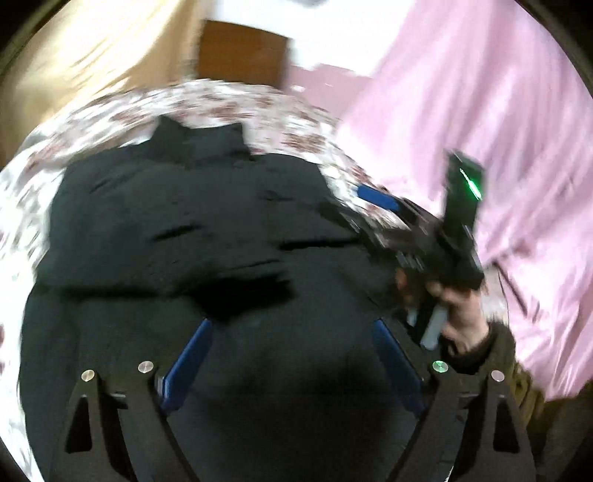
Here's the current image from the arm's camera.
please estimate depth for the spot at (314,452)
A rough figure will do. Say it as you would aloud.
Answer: Fourteen centimetres.
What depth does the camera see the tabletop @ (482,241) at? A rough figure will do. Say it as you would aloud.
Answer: Not in frame.
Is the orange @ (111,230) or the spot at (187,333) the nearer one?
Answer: Not in frame.
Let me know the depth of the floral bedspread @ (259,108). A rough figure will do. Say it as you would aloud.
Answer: Eighty-three centimetres.
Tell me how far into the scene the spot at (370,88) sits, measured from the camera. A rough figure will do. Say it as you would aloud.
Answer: Seventy-three centimetres.
